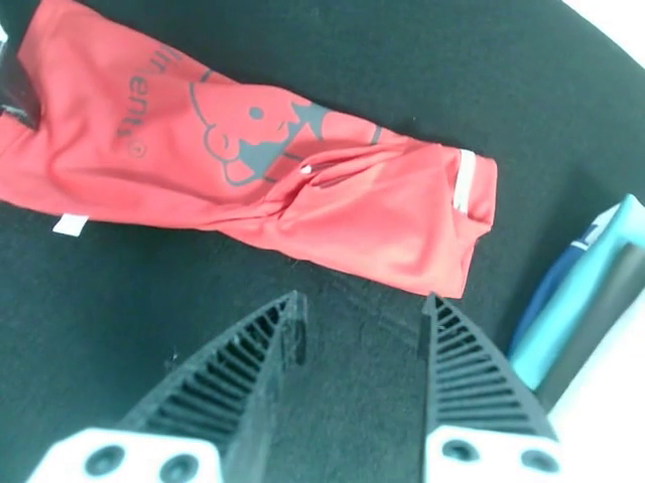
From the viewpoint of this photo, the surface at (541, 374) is 302 mm away.
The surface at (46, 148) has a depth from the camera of 300 mm.
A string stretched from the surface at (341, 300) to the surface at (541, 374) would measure 142 mm.
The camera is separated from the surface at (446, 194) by 322 mm.
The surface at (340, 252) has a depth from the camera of 311 mm.
